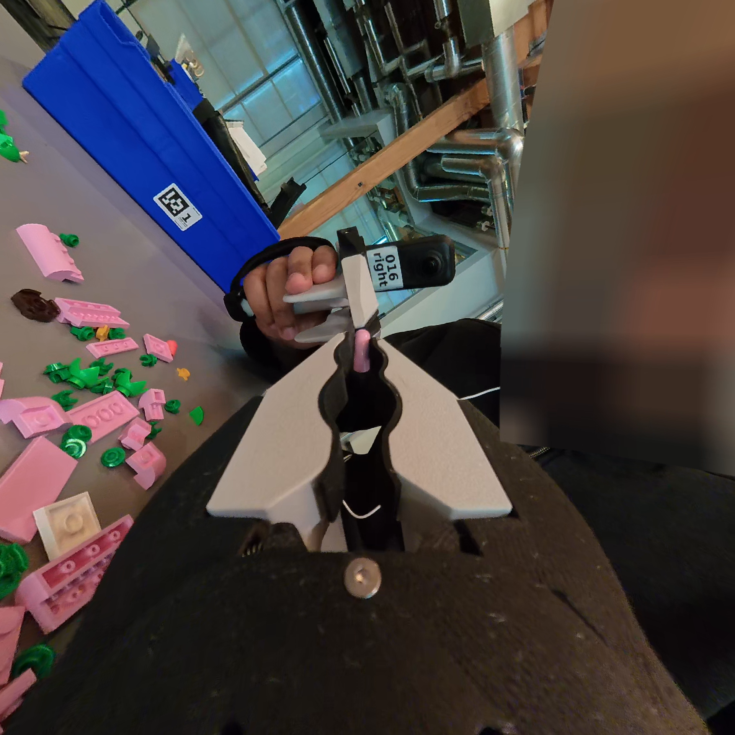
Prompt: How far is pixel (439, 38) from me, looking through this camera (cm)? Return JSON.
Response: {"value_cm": 301.3}

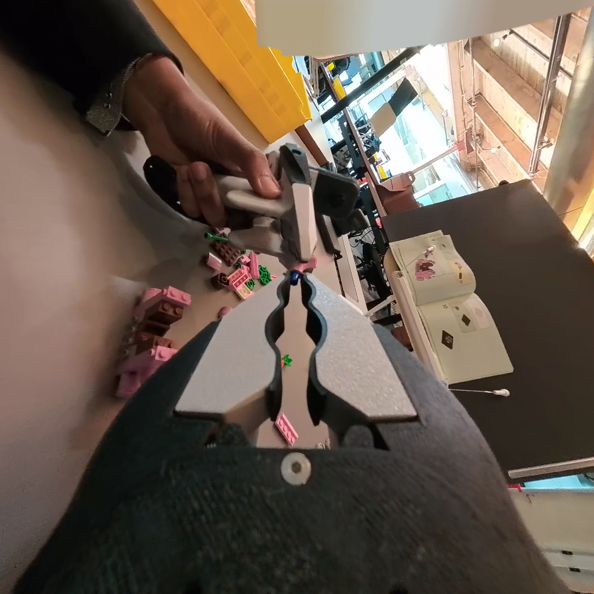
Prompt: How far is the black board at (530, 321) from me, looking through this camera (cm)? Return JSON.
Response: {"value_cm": 39.5}

